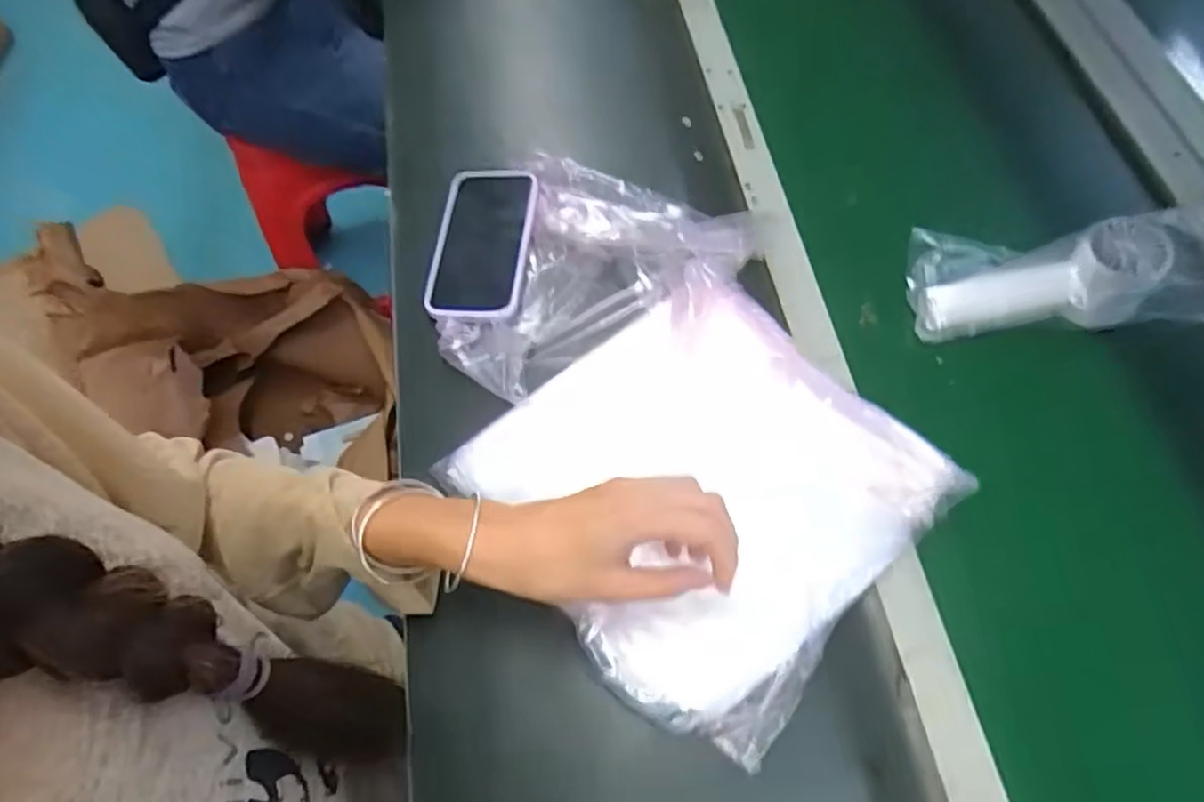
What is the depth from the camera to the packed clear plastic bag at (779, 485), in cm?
46.8
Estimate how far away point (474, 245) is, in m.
0.572
